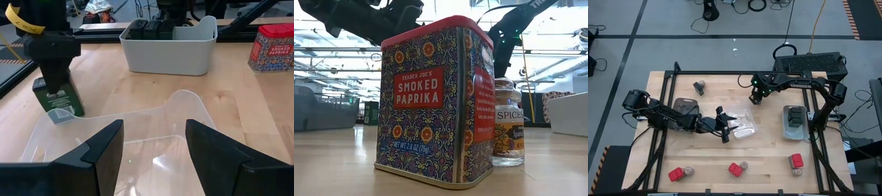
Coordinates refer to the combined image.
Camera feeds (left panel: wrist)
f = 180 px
How far apart are the fingertips and the green label at (58, 100) (millimeters)?
It measures 225 millimetres.
